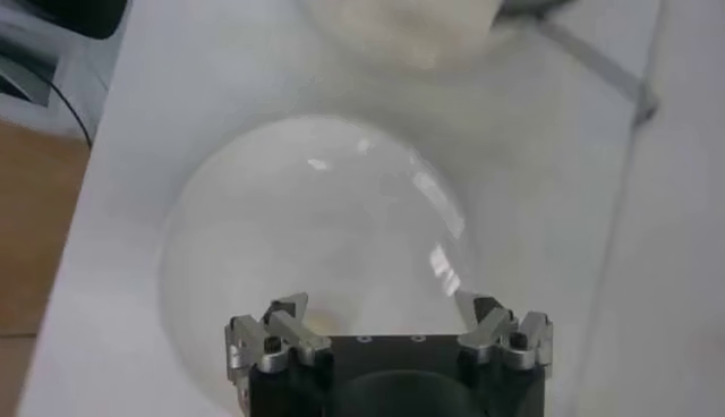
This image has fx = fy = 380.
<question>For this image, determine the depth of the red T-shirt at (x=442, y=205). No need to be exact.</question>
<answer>Red T-shirt not found.</answer>
<question>Any plate in view? Return a boolean.</question>
<answer>True</answer>
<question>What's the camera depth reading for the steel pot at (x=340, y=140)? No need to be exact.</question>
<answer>Not in the image.</answer>
<question>In this photo, does the spot at (x=474, y=252) lie less than 0.9 meters from the point the shot was taken from? Return a boolean.</question>
<answer>True</answer>
